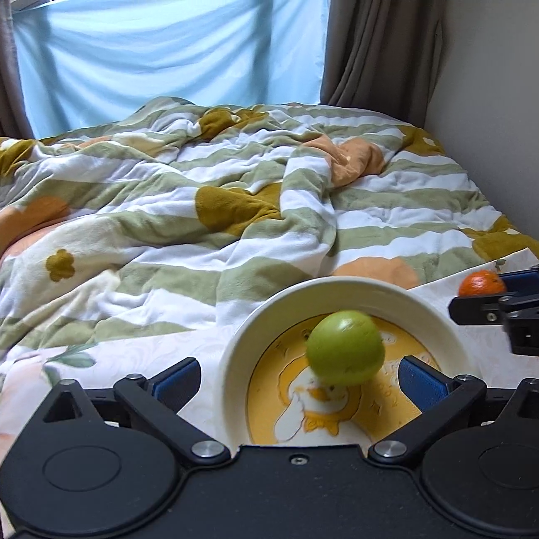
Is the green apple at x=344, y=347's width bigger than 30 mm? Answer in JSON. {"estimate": true}
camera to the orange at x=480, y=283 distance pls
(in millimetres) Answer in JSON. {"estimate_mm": 173}
